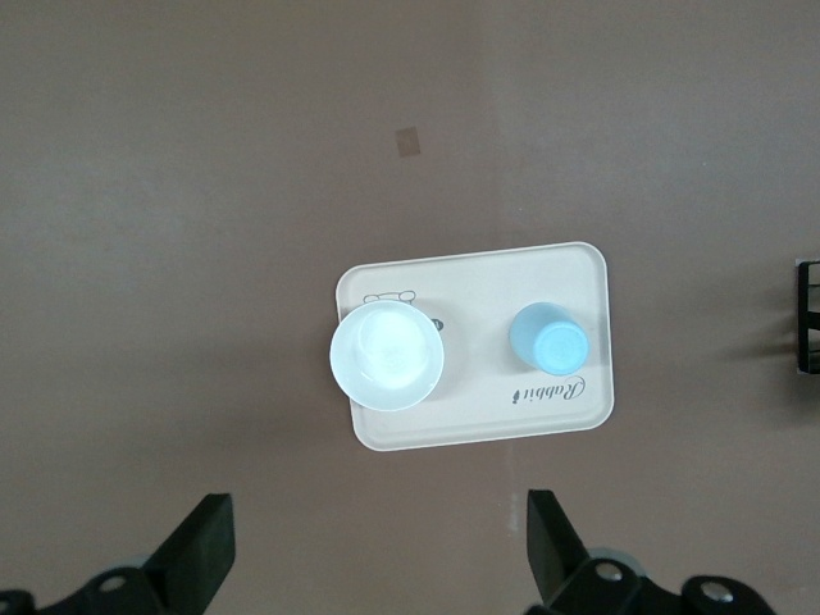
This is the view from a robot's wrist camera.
Before I do anything, I need to know how wide the sky blue cup is. Answer in inches. Tell me briefly. -> Measured across, the sky blue cup comes to 2.4 in.
What depth would a depth sensor at the camera report for the sky blue cup in inches? Tell me briefly. -> The depth at the sky blue cup is 19.2 in.
